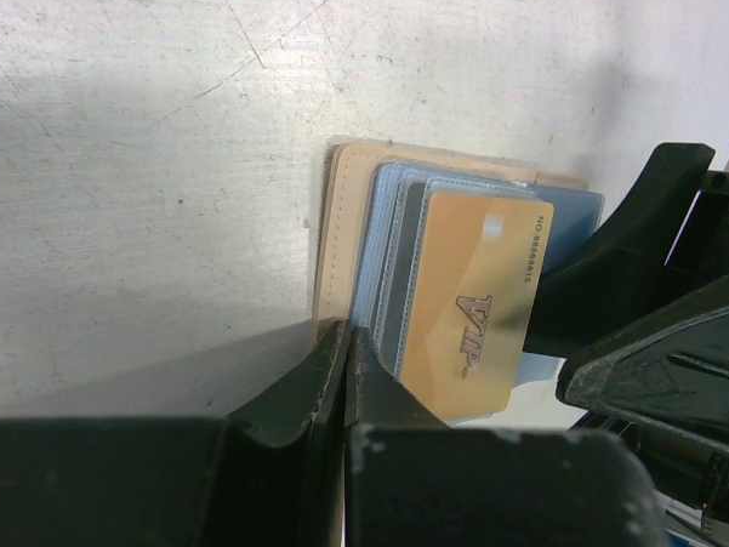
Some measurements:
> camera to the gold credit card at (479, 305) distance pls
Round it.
The gold credit card at (479, 305) sits about 17 centimetres away.
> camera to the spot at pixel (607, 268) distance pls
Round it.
The spot at pixel (607, 268) sits about 19 centimetres away.
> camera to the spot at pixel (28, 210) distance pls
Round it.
The spot at pixel (28, 210) sits about 9 centimetres away.
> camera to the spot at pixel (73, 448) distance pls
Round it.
The spot at pixel (73, 448) sits about 3 centimetres away.
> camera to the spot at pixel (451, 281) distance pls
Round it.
The spot at pixel (451, 281) sits about 16 centimetres away.
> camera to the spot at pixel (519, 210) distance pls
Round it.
The spot at pixel (519, 210) sits about 17 centimetres away.
